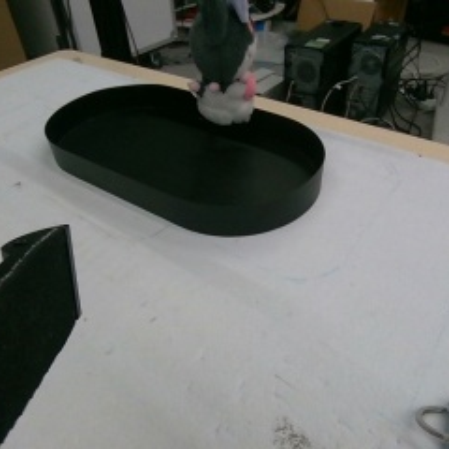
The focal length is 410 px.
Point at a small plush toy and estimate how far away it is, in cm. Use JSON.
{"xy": [221, 32], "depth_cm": 31.8}
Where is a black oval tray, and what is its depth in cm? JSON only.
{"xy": [227, 180], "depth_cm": 36.8}
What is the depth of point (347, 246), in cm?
29.7
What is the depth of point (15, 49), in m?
1.860
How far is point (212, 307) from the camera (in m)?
0.263
